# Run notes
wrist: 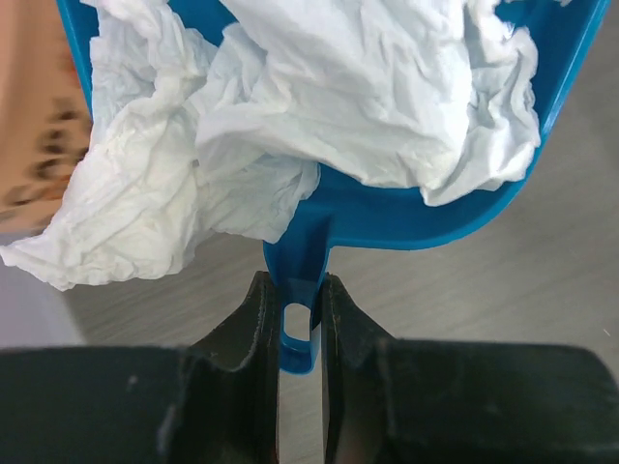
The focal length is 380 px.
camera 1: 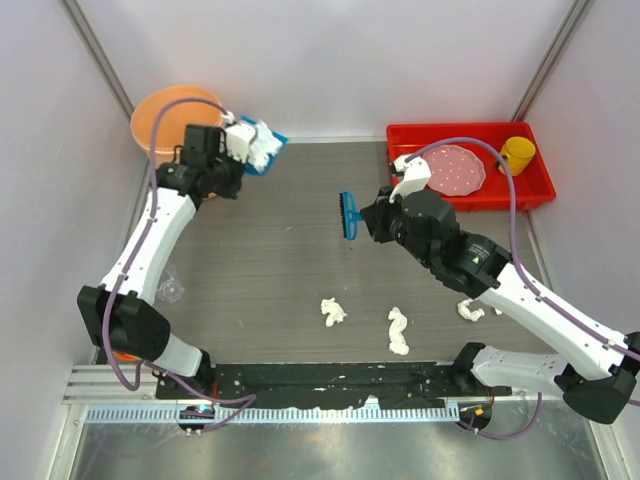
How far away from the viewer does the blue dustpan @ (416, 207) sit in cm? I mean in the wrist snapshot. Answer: 10.7 cm.
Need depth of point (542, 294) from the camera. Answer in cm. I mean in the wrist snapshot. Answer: 35.0 cm.
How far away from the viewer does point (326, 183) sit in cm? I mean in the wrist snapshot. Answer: 12.1 cm.
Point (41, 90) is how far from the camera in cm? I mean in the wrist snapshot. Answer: 19.3 cm.
